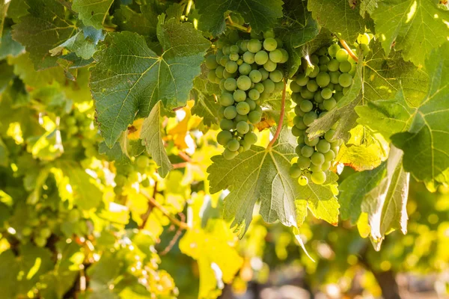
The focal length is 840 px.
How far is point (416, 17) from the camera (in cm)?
91.7
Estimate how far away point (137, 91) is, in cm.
92.5
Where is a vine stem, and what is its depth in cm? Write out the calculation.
Pixel: (280, 117)
Endpoints: (270, 147), (284, 79)
Span in the image = √((284 − 270)² + (147 − 79)²) = 69 px
Actual span ≈ 8.4 cm
Depth = focal length × actual span ÷ span in the image = 840 × 8.4 ÷ 69 = 102.3 cm
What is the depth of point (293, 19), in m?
0.96
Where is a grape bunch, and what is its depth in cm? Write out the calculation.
Pixel: (316, 106)
Endpoints: (304, 184), (331, 45)
Span in the image = √((331 − 304)² + (184 − 45)²) = 142 px
Actual span ≈ 16.0 cm
Depth = focal length × actual span ÷ span in the image = 840 × 16.0 ÷ 142 = 94.6 cm
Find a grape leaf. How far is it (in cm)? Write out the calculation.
Pixel: (144, 75)
Endpoints: (98, 111), (200, 33)
Span in the image = √((200 − 98)² + (111 − 33)²) = 128 px
Actual span ≈ 14.1 cm
Depth = focal length × actual span ÷ span in the image = 840 × 14.1 ÷ 128 = 92.5 cm
